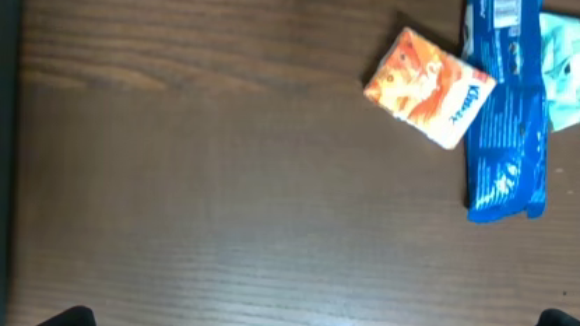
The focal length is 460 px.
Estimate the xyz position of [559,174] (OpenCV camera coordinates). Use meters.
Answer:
(0.197, 0.008, 0.321)

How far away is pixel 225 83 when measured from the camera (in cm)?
33.5

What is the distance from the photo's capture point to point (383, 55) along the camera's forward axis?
0.33 m

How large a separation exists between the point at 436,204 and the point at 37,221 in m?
0.29

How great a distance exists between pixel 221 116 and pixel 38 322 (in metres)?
0.21

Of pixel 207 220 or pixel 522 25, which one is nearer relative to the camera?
pixel 522 25

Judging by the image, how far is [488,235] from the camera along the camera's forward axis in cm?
32.4

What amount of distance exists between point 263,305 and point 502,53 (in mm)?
242

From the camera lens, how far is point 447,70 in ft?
0.97

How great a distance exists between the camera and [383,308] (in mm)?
328

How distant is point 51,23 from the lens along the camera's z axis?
34.3 cm

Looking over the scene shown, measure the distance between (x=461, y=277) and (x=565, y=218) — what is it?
87 mm

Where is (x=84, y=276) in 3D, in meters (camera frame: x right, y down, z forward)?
(-0.152, 0.084, 0.341)

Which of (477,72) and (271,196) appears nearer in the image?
(477,72)

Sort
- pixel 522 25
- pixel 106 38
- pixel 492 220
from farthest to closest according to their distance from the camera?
pixel 106 38, pixel 492 220, pixel 522 25

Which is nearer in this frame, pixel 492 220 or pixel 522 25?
pixel 522 25

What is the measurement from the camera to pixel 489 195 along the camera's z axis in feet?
0.98

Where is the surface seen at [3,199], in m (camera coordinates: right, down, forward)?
(-0.204, 0.026, 0.332)

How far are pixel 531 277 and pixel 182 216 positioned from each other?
10.26 inches

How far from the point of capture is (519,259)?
0.32 meters

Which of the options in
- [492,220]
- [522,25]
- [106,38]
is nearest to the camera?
[522,25]

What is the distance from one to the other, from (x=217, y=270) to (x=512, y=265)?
217mm

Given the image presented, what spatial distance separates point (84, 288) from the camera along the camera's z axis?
0.34 meters
